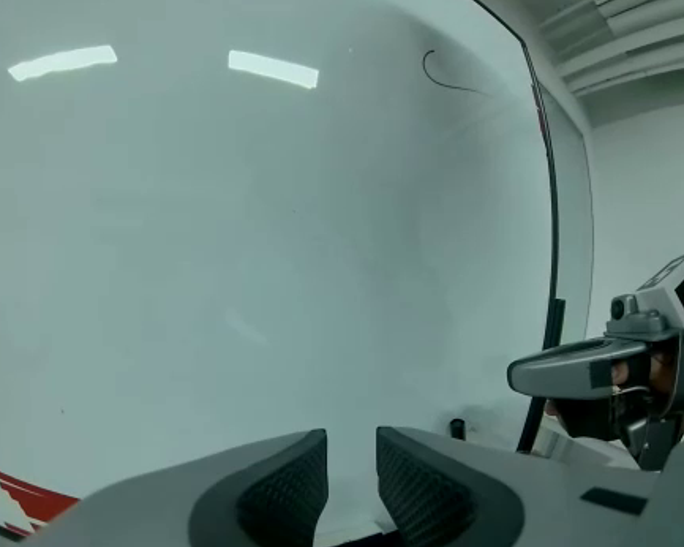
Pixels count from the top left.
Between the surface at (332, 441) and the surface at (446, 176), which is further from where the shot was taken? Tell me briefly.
That's the surface at (446, 176).

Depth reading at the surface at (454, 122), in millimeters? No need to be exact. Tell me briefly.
I'd estimate 232 millimetres.

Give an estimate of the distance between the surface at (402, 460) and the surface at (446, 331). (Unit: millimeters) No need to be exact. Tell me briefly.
169 millimetres or so.

